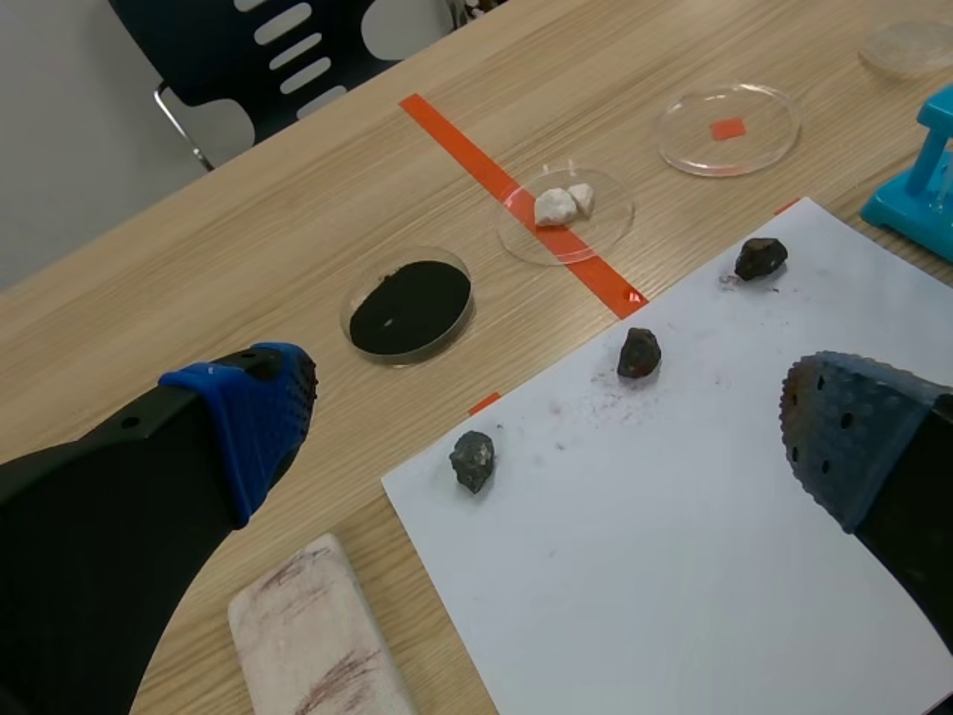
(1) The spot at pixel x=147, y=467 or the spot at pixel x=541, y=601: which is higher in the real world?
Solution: the spot at pixel x=147, y=467
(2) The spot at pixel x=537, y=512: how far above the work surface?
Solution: about 0.0 inches
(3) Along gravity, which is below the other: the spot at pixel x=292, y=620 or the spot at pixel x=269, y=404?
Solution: the spot at pixel x=292, y=620
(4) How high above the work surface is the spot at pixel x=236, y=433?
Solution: about 8.2 inches
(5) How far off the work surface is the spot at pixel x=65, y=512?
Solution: about 9.0 inches
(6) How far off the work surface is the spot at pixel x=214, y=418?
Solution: about 8.4 inches
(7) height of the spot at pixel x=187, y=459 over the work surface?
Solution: about 8.4 inches
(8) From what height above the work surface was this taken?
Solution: about 10.9 inches
